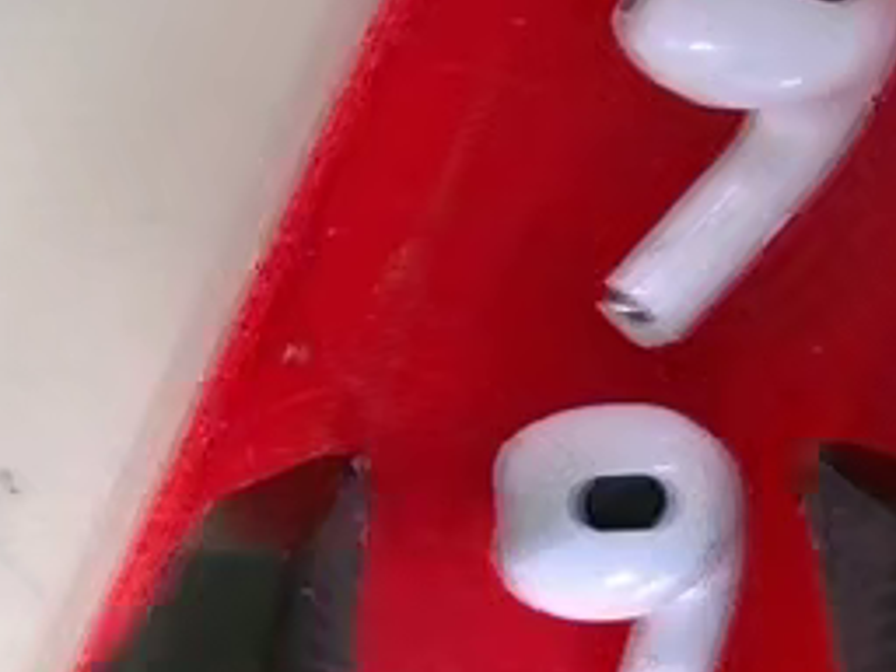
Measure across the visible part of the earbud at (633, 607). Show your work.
Physical size: about 1.6 cm
Opposite edges: (533, 607), (729, 607)
Apparent size = 729 - 533 = 196 px
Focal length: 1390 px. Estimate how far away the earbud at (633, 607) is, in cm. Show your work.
Distance from the camera = focal length * physical size / apparent size = 1390 * 1.6 / 196 = 11.3 cm
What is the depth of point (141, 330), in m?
0.112
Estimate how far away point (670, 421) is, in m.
0.106
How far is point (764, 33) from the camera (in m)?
0.096
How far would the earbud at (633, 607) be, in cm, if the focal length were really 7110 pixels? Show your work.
Distance from the camera = focal length * physical size / apparent size = 7110 * 1.6 / 196 = 58.0 cm
